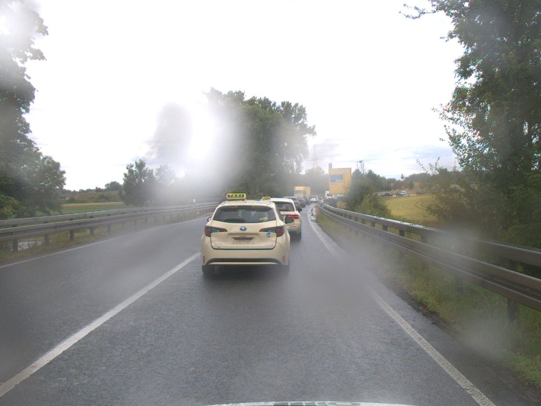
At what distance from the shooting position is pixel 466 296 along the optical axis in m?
7.95

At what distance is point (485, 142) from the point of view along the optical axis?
39.6 ft

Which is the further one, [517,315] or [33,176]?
[33,176]

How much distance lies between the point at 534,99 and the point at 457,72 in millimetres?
3124

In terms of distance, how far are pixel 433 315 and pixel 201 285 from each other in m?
4.36

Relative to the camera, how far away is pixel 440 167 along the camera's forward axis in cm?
1441

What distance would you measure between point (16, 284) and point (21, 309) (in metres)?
2.81

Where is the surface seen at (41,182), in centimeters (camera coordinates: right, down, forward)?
(-2275, -194, 5496)

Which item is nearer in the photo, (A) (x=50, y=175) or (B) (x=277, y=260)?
(B) (x=277, y=260)

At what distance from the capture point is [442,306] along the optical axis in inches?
295

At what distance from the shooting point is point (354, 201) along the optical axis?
3840 cm

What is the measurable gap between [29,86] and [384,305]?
15047 mm

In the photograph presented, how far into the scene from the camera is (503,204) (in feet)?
37.6

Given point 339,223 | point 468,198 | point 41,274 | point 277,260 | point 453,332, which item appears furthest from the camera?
point 339,223

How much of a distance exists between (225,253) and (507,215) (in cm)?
603

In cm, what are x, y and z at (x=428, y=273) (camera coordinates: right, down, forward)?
(278, 118, 955)

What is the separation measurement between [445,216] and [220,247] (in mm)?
6389

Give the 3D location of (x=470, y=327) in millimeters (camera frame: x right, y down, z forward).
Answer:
(2316, 1373, 6267)

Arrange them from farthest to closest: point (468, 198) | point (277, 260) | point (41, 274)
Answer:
point (468, 198) → point (41, 274) → point (277, 260)

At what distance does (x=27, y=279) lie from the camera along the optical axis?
34.3 feet

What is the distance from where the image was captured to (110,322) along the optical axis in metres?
6.90

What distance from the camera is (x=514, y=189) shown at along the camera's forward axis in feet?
42.3

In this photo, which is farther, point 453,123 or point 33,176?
point 33,176
